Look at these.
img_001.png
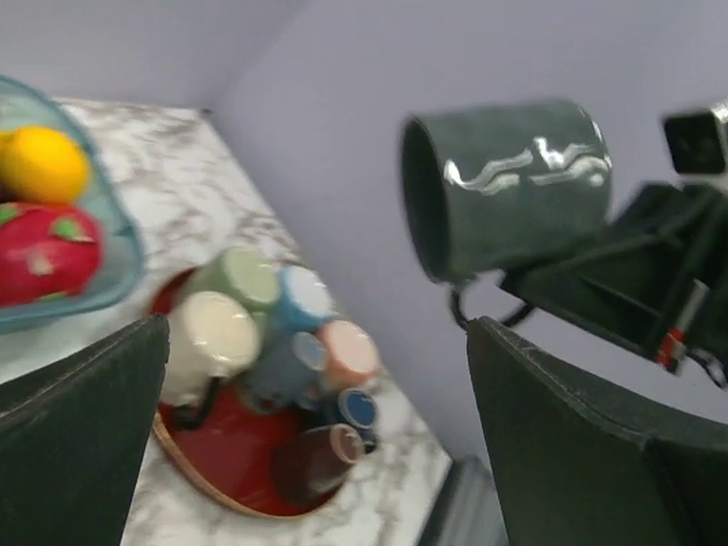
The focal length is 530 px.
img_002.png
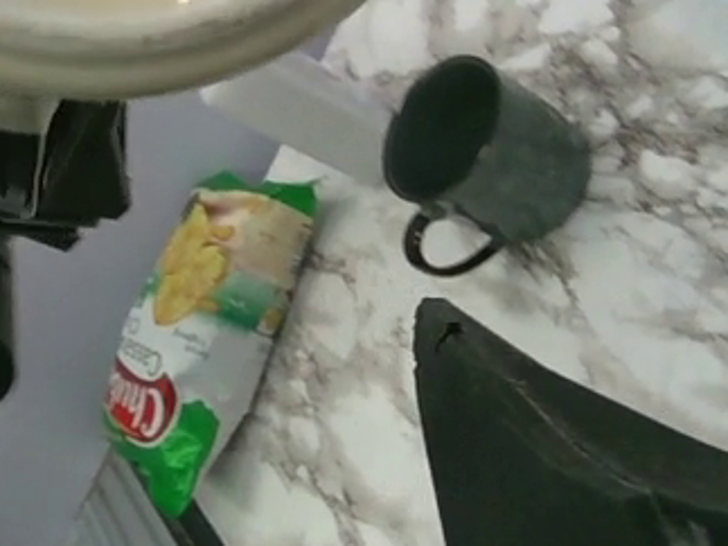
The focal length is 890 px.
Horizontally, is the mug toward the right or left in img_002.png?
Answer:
right
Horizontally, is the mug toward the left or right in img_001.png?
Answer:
right
